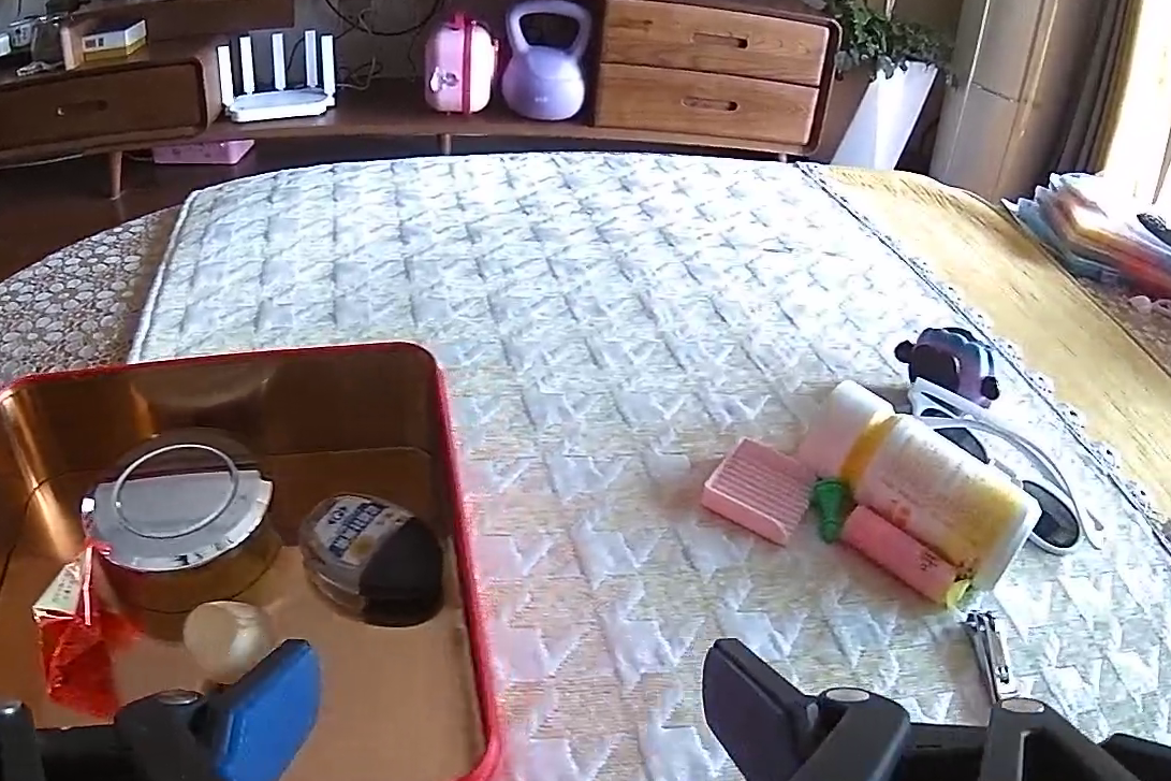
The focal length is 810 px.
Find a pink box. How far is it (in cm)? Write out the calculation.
Position in the image: (754, 488)
Endpoints: (715, 467), (805, 512)
Size in pixels = √((805 - 715)² + (512 - 467)²) = 101 px
Actual size ≈ 4.4 cm
Depth = focal length · actual size / size in pixels = 810 · 4.4 / 101 = 35.3 cm
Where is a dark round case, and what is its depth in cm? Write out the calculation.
Position in the image: (372, 552)
Endpoints: (372, 496), (372, 623)
Size in pixels = 623 - 496 = 127 px
Actual size ≈ 4.6 cm
Depth = focal length · actual size / size in pixels = 810 · 4.6 / 127 = 29.3 cm
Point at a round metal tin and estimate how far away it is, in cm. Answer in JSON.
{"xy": [190, 499], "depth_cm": 27.7}
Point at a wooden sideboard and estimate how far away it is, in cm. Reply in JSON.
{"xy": [397, 118], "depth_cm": 160.1}
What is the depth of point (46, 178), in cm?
171.7
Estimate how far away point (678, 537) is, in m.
0.317
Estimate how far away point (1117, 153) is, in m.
1.277
